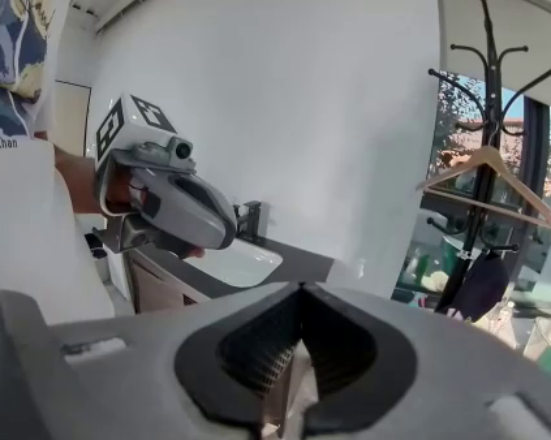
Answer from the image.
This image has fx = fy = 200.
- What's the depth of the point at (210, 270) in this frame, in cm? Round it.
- I'd estimate 66cm.
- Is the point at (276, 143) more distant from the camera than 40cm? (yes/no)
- yes
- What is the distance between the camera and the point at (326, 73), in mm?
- The depth is 636mm.
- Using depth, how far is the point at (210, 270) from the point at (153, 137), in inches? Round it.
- They're about 22in apart.
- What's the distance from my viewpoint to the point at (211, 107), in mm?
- I'd estimate 897mm.
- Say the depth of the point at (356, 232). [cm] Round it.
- The depth is 75cm.
